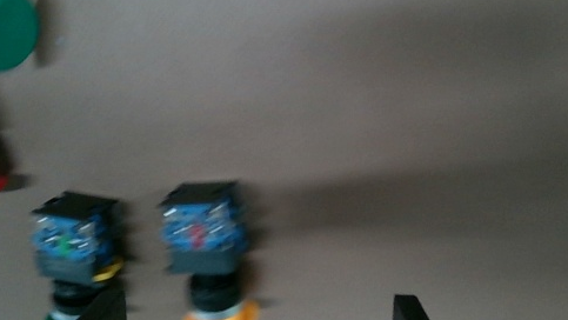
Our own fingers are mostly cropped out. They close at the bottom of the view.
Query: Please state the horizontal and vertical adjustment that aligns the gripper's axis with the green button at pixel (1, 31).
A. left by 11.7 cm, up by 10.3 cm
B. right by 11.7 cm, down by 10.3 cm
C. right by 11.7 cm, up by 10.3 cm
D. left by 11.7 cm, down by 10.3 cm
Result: A
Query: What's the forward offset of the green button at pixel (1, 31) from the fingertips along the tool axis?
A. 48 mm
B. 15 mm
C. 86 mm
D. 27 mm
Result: A
